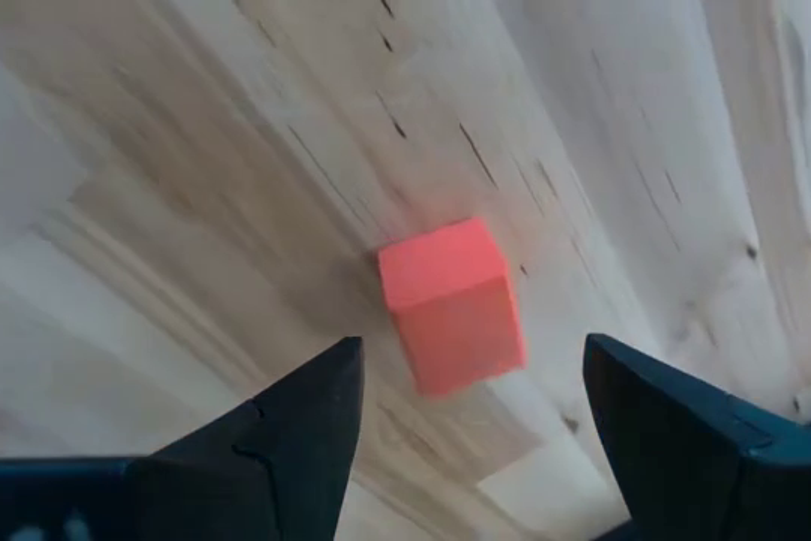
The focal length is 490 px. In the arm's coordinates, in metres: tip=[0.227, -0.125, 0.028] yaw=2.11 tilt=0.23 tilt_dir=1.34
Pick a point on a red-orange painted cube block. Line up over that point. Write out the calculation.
Red-orange painted cube block: pixel (448, 292)
Going straight down, the gripper lands at: (467, 319)
Offset right in the image ≈ -0.005 m
Offset up in the image ≈ 0.009 m
Image right, in the arm's axes = (cos(yaw), sin(yaw)) = (cos(2.11), sin(2.11)) = (-0.513, 0.858)
Image up, in the arm's axes = (-sin(yaw), cos(yaw)) = (-0.858, -0.513)
Move = offset right × image right + offset up × image up = -0.005 × (-0.513, 0.858) + 0.009 × (-0.858, -0.513) = (-0.005, -0.009) m
Goal = tip + move = (0.227, -0.125) + (-0.005, -0.009) = (0.222, -0.134) m
Distance to move = √((-0.005)² + (-0.009)²) = 0.010 m
Lined up to begin with (within 0.02 m)? 0.010 < 0.02, so yes
